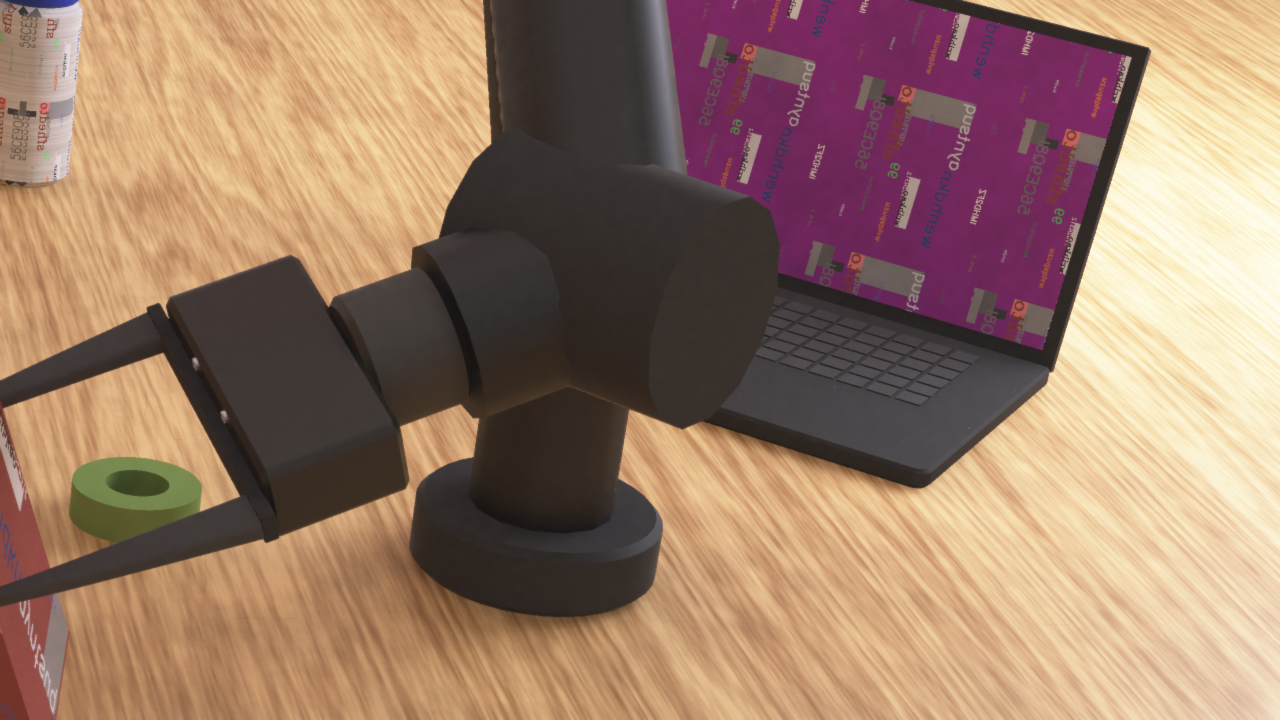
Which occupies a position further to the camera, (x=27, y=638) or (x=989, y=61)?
(x=989, y=61)

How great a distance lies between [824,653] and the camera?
1.492 m

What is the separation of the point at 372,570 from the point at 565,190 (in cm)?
37.7

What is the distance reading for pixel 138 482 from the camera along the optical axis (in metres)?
1.529

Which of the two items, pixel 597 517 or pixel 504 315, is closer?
pixel 504 315

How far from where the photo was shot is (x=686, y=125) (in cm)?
199.9

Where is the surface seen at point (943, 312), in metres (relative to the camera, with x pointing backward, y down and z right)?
(-1.928, -0.030, 0.194)

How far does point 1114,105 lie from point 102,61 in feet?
2.589

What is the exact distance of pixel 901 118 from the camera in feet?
6.392

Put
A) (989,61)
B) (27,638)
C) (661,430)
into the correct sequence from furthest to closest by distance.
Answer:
(989,61) → (661,430) → (27,638)

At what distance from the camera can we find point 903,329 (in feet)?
6.324

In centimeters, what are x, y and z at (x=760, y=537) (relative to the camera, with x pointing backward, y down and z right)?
(-161.4, 9.5, 6.4)

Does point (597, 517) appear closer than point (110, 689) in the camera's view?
No

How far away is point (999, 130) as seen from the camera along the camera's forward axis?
192.5 centimetres

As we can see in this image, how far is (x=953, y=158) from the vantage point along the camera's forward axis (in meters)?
1.934

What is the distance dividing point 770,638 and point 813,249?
0.510m

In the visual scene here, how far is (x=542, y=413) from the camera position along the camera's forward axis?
1470 millimetres

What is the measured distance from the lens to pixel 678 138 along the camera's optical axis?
1.232 m

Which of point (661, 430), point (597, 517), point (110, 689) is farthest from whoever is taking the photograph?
point (661, 430)

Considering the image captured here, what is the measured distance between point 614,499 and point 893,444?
26.5 centimetres

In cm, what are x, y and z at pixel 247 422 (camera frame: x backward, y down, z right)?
(-114.0, 2.4, -14.8)

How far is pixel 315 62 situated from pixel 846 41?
0.540 metres

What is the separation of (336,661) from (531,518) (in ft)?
0.447
